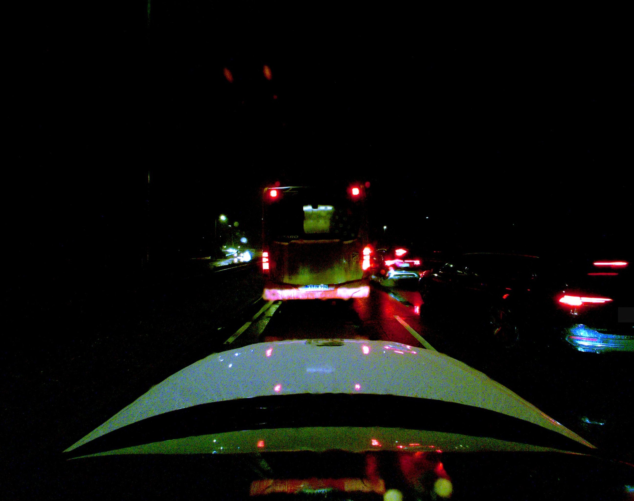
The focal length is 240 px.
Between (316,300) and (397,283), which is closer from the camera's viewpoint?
(316,300)

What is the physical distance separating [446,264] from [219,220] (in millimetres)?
57331

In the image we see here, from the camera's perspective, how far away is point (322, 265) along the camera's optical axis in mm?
5485

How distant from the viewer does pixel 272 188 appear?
218 inches

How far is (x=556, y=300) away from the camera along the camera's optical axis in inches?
117

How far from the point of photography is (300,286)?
5.52 m

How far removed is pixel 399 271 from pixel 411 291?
1.67 meters

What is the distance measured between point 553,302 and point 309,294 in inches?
160

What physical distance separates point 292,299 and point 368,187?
10.3ft

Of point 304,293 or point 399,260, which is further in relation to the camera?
point 399,260

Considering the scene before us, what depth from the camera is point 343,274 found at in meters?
5.51

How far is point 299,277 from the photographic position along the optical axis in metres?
5.48

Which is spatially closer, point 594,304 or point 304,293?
point 594,304

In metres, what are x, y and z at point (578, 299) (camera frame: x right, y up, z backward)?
(3.05, -0.59, -2.81)

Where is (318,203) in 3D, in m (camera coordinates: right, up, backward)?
(-0.07, 1.04, -5.51)

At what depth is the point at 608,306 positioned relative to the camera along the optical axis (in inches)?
111

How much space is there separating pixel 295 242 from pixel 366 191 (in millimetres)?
2055

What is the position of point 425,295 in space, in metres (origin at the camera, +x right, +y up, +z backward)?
(2.90, -1.27, -6.59)

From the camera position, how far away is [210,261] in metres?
36.2

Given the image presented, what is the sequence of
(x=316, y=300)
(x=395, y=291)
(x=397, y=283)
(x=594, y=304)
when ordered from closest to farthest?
(x=594, y=304)
(x=316, y=300)
(x=395, y=291)
(x=397, y=283)

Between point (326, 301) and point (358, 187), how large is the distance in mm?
2711

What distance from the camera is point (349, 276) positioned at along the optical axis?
18.0 ft

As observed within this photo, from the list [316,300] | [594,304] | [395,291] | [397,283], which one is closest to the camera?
[594,304]
